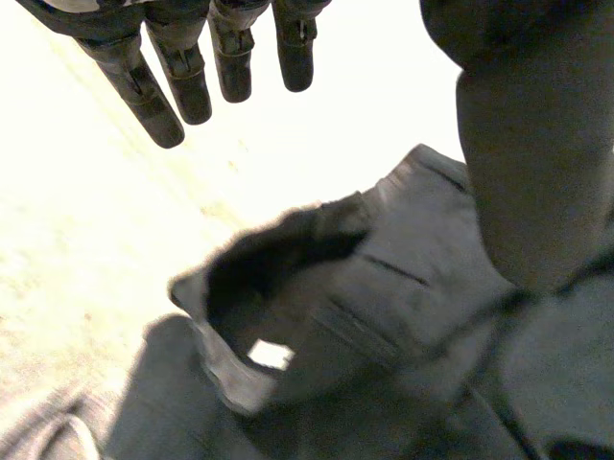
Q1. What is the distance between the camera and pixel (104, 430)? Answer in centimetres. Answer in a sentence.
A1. The distance between the lens and pixel (104, 430) is 28.2 centimetres.

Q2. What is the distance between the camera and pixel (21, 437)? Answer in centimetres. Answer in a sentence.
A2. Pixel (21, 437) has a depth from the camera of 26.7 centimetres.

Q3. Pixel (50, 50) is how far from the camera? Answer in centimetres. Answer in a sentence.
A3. Pixel (50, 50) appears at a camera distance of 49.4 centimetres.

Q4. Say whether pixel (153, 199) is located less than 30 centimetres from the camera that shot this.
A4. No

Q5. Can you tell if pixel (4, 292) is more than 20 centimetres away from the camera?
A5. Yes

